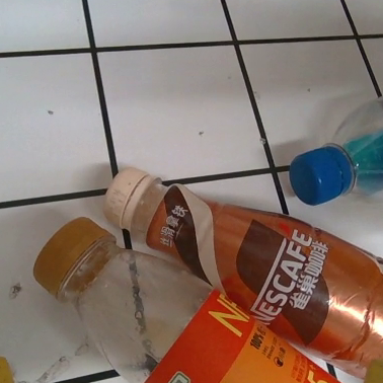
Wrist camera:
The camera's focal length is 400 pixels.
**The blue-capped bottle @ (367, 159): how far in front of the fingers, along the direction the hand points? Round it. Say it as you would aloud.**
Fifteen centimetres

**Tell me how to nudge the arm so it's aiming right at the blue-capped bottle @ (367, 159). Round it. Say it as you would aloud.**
Right by ten centimetres / up by one centimetre

